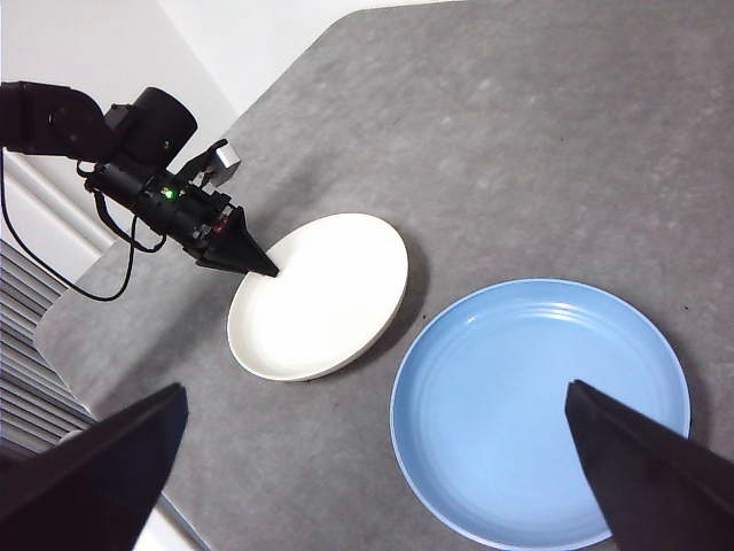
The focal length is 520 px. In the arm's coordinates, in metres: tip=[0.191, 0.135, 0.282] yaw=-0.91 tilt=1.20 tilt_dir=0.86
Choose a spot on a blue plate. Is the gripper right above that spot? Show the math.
Blue plate: at (539, 406)
Spot straight below the gripper: below the image
Offset right in the image ≈ 0.010 m
Offset up in the image ≈ 0.129 m
Image right, in the arm's axes = (cos(yaw), sin(yaw)) = (cos(-0.91), sin(-0.91)) = (0.614, -0.790)
Image up, in the arm's axes = (-sin(yaw), cos(yaw)) = (0.790, 0.614)
Move = offset right × image right + offset up × image up = 0.010 × (0.614, -0.790) + 0.129 × (0.790, 0.614) = (0.108, 0.071) m
Goal = tip + move = (0.191, 0.135) + (0.108, 0.071) = (0.299, 0.206) m
Distance to move = √(0.108² + 0.071²) = 0.129 m
Lined up (within 0.02 m)? 0.129 ≥ 0.02, so no
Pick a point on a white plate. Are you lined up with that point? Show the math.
White plate: at (327, 293)
Spot straight below the gripper: below the image
Offset right in the image ≈ -0.163 m
Offset up in the image ≈ 0.287 m
Image right, in the arm's axes = (cos(yaw), sin(yaw)) = (cos(-0.91), sin(-0.91)) = (0.614, -0.790)
Image up, in the arm's axes = (-sin(yaw), cos(yaw)) = (0.790, 0.614)
Move = offset right × image right + offset up × image up = -0.163 × (0.614, -0.790) + 0.287 × (0.790, 0.614) = (0.127, 0.305) m
Goal = tip + move = (0.191, 0.135) + (0.127, 0.305) = (0.318, 0.440) m
Distance to move = √(0.127² + 0.305²) = 0.330 m
Lined up (within 0.02 m)? 0.330 ≥ 0.02, so no
